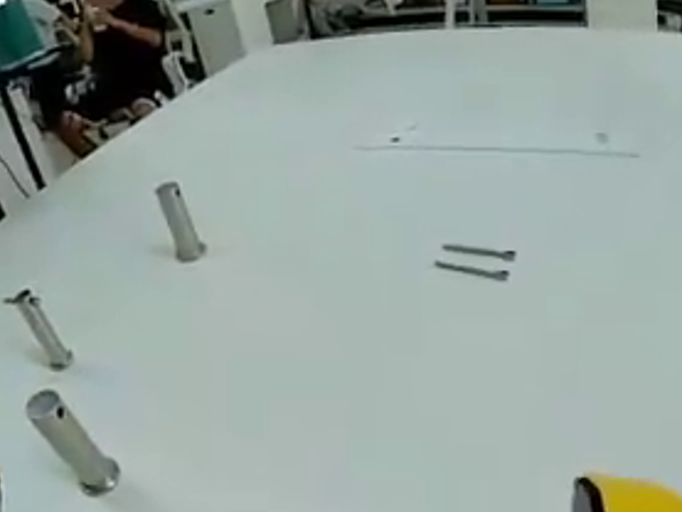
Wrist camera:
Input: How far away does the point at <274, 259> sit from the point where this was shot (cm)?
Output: 39.7 centimetres
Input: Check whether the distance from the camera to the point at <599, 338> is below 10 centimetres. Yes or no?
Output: no
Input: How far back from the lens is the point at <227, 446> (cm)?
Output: 25.7 centimetres
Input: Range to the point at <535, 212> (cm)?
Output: 38.9 centimetres
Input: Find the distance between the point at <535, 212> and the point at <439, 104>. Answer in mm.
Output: 280 millimetres
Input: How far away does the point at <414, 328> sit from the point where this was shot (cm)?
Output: 31.0 centimetres
